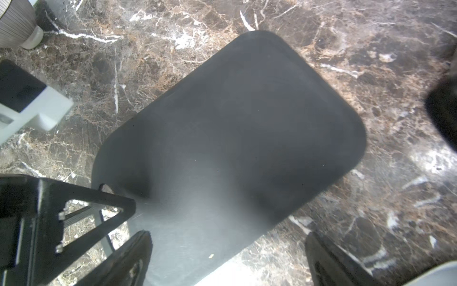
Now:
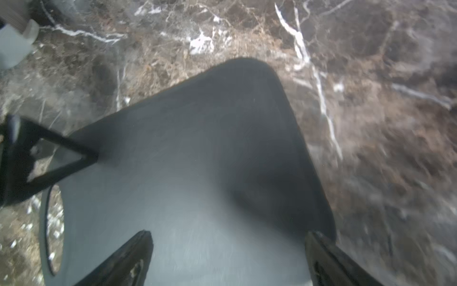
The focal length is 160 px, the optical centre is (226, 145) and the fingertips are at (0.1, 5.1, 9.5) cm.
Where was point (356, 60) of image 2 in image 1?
[297, 49]
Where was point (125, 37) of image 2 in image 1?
[121, 38]
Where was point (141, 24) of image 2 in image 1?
[135, 27]
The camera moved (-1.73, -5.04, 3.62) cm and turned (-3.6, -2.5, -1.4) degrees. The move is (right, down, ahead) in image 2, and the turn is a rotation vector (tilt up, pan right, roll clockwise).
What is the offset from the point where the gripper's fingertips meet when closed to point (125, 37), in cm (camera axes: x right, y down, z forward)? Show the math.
Same point in image 1: (121, 38)
Lens distortion: small, but non-square pixels can throw off triangulation
Depth ≈ 21.9 cm
Right of the camera ≈ -13.8 cm
Down from the camera ≈ -13.9 cm
Offset = (right, down, depth) - fingertips = (-13.8, -13.9, 21.9) - (0.1, 5.1, 9.5) = (-13.9, -19.0, 12.4) cm
Between the fingers? no
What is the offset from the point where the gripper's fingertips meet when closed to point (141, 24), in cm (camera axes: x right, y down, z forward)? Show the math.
Same point in image 1: (135, 27)
Lens distortion: small, but non-square pixels can throw off triangulation
Depth ≈ 21.5 cm
Right of the camera ≈ -11.3 cm
Down from the camera ≈ -15.2 cm
Offset = (right, down, depth) - fingertips = (-11.3, -15.2, 21.5) - (0.1, 5.1, 9.5) = (-11.4, -20.3, 12.0) cm
Between the fingers? no
